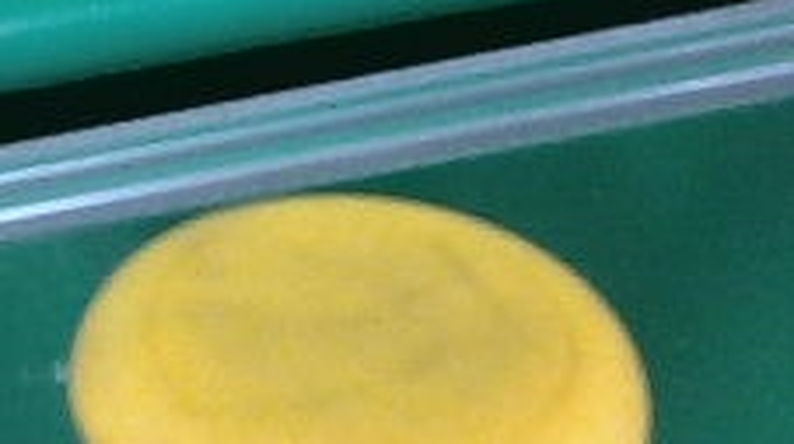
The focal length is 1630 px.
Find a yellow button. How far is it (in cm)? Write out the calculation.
Location: (344, 389)
Opposite edges: (71, 391), (645, 391)
Size in the image = 645 - 71 = 574 px
True size ≈ 4.4 cm
Distance = focal length * true size / size in the image = 1630 * 4.4 / 574 = 12.5 cm
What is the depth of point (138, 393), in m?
0.123
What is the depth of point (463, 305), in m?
0.129
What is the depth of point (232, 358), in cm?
12.4
